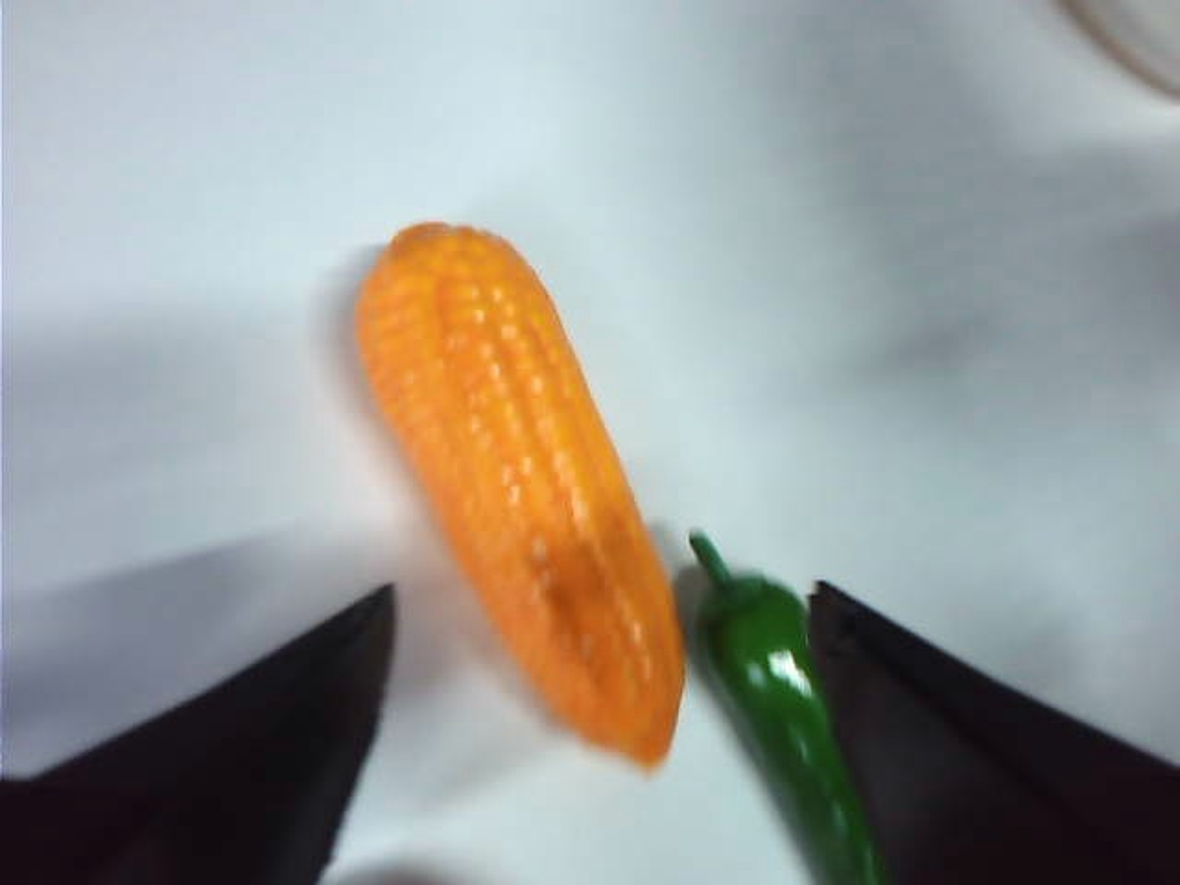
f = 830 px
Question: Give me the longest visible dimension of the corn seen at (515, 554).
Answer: That's around 14.2 centimeters.

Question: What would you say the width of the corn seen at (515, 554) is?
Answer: Roughly 4.6 centimeters.

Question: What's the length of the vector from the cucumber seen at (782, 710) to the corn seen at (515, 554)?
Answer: approx 7.9 centimeters

